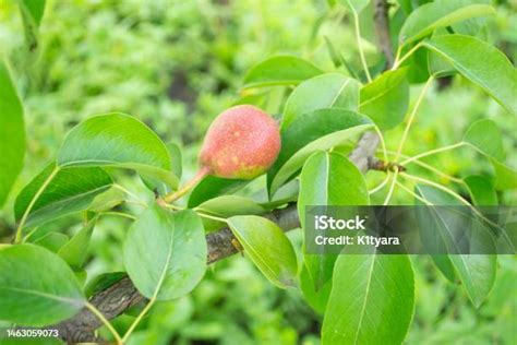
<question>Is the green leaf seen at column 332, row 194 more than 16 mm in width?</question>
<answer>Yep.</answer>
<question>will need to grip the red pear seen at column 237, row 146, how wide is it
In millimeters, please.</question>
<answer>36 mm.</answer>
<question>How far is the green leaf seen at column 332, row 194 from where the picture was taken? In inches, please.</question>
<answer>20.1 in.</answer>
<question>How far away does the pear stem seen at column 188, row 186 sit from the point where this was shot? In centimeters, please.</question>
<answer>52.2 cm.</answer>
